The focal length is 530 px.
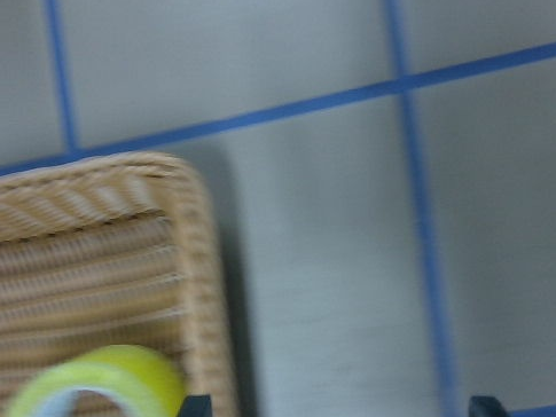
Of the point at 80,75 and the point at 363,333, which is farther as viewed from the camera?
the point at 80,75

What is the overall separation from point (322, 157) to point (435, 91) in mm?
90

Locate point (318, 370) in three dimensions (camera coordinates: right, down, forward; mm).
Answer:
(28, 115, 372)

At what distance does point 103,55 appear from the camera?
39.9 cm

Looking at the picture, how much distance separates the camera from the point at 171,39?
0.39 m

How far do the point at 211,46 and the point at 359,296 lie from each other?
0.682ft

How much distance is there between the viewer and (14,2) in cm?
40.8

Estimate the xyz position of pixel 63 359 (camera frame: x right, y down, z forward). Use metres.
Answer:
(-0.156, 0.110, 0.390)

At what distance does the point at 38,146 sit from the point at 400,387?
31.7 centimetres

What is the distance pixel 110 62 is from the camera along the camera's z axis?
398 mm

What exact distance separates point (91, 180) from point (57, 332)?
13.1 centimetres

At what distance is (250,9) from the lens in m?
0.39

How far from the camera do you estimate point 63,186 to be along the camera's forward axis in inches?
13.12

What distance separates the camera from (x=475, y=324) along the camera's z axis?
0.36m

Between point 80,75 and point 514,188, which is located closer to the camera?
point 514,188

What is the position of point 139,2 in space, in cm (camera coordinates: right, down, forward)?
(-10.1, -15.0, 39.7)

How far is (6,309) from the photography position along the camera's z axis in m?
0.40

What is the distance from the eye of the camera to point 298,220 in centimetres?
37.7

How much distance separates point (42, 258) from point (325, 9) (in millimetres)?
271

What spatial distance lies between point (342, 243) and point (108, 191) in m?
0.16
